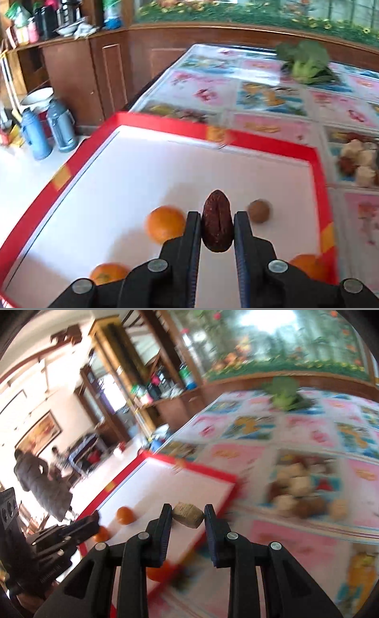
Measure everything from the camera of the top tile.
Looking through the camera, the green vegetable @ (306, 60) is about 44.7 cm away.
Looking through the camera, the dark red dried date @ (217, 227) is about 10.3 cm away.
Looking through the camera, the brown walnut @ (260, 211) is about 20.0 cm away.
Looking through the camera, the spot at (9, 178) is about 133.0 cm away.
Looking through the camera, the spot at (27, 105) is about 148.9 cm away.
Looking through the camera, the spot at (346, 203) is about 22.2 cm away.
